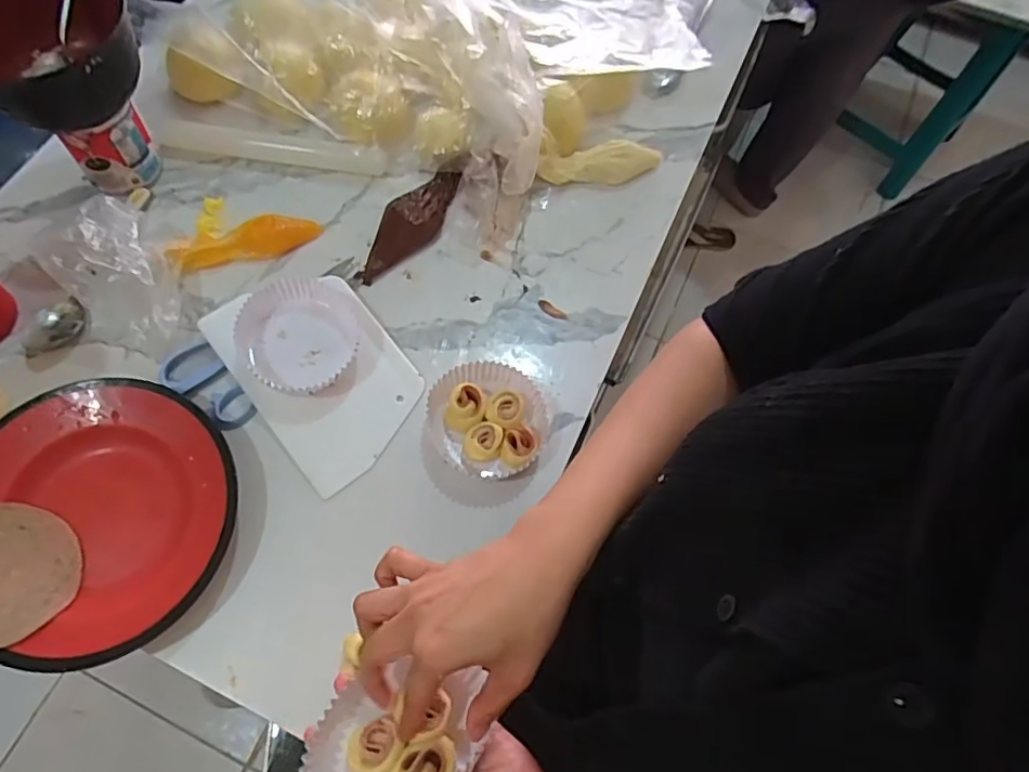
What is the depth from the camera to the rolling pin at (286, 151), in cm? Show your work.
Edge pixels: (162, 133), (387, 164)
Real span across the line of sight ≈ 22.2 cm
Span in the image = √((387 - 162)² + (164 - 133)²) = 227 px
Focal length ≈ 620 px
Depth = focal length · real span / span in the image = 620 · 22.2 / 227 = 60.6 cm
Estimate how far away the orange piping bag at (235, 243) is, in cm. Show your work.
Edge pixels: (171, 261), (320, 224)
Real span across the line of sight ≈ 14.1 cm
Span in the image = √((320 - 171)² + (261 - 224)²) = 154 px
Depth = focal length · real span / span in the image = 620 · 14.1 / 154 = 56.8 cm
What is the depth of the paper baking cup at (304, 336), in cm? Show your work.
Edge pixels: (233, 334), (360, 334)
Real span across the line of sight ≈ 10.7 cm
Span in the image = 360 - 233 = 127 px
Depth = focal length · real span / span in the image = 620 · 10.7 / 127 = 52.2 cm
